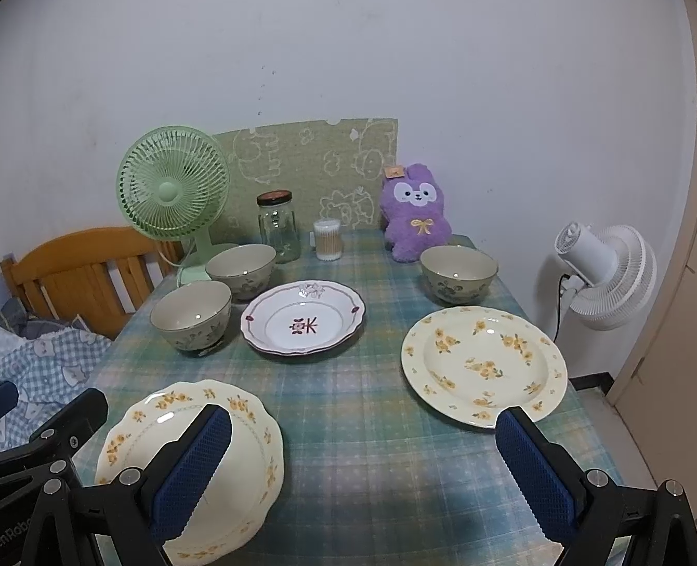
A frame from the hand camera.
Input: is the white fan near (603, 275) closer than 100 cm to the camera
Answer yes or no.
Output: Yes.
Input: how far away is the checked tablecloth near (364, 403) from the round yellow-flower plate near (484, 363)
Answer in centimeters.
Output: 16
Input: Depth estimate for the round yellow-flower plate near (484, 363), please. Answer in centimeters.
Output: 37
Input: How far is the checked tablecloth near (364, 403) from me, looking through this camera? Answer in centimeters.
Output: 34
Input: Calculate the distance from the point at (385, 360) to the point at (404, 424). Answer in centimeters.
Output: 10
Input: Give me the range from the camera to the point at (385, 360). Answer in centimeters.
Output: 39
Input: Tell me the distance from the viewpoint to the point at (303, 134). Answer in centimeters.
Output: 65
